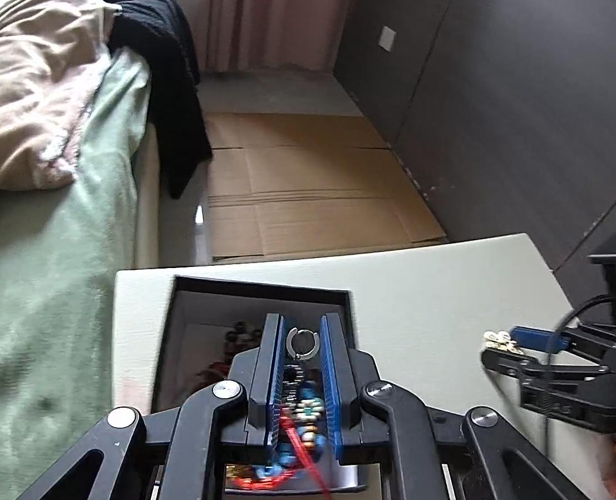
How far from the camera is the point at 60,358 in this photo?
0.605 feet

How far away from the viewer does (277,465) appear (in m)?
0.151

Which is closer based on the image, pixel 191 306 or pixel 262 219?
pixel 191 306

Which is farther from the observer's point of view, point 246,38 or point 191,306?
point 246,38

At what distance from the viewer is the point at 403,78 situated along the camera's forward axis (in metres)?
1.086

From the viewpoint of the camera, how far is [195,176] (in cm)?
96.7

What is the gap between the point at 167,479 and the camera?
0.047 metres

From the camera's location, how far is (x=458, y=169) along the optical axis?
2.993ft

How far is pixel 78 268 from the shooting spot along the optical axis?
0.763 ft

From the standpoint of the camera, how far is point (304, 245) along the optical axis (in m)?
0.877

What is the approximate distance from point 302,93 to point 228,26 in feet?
1.479

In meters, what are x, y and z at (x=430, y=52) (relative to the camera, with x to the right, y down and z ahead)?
(0.402, -0.633, 0.924)

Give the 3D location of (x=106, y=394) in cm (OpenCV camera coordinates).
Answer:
(-13.6, 10.0, 18.9)

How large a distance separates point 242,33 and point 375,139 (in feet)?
2.412

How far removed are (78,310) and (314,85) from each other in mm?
1546

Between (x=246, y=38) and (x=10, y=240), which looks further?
(x=246, y=38)

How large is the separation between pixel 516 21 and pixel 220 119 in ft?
3.387

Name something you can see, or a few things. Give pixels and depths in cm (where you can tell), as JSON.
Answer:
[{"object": "small silver ring", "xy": [303, 343]}, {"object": "brooch", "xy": [494, 338], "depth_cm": 26.2}]
